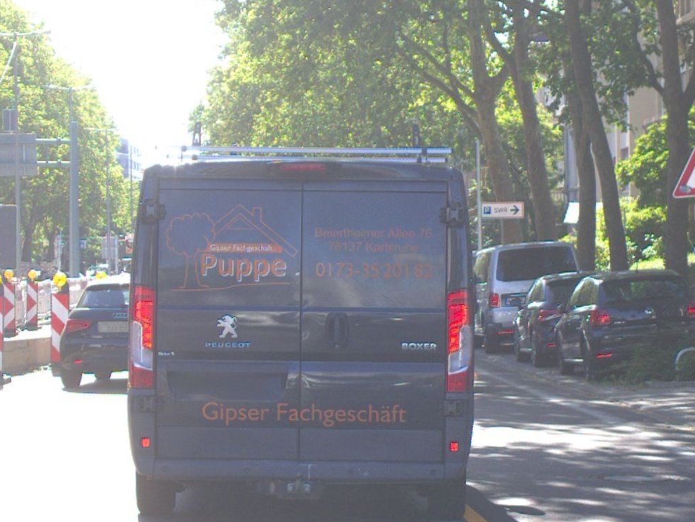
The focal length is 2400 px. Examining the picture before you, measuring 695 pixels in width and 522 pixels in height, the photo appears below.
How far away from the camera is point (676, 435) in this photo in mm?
22390

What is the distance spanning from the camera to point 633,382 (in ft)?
105

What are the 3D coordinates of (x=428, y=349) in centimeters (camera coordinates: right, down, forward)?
(46, 49, 1349)

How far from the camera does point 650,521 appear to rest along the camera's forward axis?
596 inches

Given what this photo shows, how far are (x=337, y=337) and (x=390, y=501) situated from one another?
124 cm

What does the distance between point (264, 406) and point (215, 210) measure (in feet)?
3.70

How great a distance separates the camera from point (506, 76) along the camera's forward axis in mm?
68174

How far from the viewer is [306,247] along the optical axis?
13479 millimetres

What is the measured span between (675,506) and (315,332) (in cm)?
376

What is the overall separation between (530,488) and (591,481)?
0.73 meters

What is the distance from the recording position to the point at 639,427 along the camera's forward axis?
23.6 metres

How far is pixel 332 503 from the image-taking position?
13.2 metres

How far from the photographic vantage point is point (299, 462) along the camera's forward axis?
13.5m

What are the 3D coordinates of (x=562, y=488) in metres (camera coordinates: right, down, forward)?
(1.55, 1.63, 17.37)

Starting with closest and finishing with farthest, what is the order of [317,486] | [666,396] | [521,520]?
[317,486], [521,520], [666,396]

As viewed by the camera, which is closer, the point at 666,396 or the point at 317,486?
the point at 317,486

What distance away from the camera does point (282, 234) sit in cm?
1349

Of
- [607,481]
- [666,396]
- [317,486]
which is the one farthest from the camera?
[666,396]

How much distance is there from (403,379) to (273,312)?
32.3 inches

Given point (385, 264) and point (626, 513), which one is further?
point (626, 513)

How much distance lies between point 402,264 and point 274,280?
727mm

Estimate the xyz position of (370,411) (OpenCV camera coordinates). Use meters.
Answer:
(0.13, 0.84, 13.53)
